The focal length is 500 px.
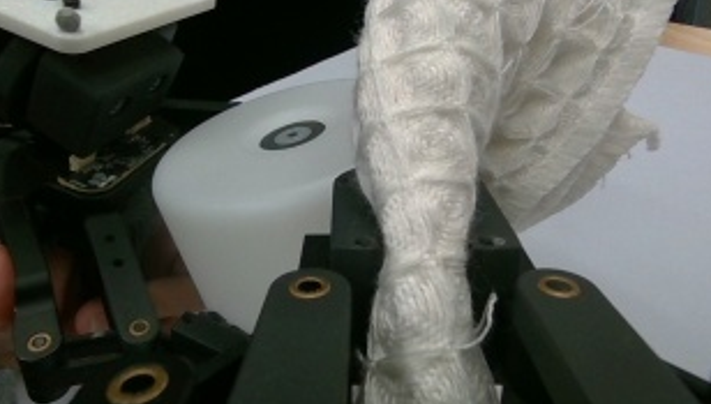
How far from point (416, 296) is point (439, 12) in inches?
1.84

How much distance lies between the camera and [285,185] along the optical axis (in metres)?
0.13

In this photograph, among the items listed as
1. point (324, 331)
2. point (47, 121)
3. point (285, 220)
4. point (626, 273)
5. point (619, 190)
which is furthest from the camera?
point (619, 190)

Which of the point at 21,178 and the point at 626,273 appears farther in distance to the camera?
the point at 626,273

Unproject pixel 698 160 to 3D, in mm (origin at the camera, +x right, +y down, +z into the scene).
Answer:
(200, -24, 287)

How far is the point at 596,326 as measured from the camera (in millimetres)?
64

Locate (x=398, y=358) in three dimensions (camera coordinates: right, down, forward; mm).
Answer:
(6, 22, 72)

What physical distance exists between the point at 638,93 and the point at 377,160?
343mm

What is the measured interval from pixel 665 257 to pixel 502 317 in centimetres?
20.7

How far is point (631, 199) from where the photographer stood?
27.6 cm

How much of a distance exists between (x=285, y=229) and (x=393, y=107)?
5.4 centimetres

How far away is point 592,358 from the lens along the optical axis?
2.31 inches

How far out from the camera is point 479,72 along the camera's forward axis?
0.08m

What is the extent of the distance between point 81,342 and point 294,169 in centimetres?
7.1

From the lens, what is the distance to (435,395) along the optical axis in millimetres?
69

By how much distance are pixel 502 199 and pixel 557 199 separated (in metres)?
0.02

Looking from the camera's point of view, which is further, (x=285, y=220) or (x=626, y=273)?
(x=626, y=273)

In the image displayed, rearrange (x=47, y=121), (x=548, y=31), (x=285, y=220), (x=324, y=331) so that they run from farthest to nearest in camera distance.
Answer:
(x=47, y=121)
(x=285, y=220)
(x=548, y=31)
(x=324, y=331)

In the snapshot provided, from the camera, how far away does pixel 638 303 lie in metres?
0.23

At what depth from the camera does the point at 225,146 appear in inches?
5.91

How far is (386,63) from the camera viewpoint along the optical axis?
84 millimetres

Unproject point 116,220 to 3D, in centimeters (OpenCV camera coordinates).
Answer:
(-7.4, 0.6, 15.6)
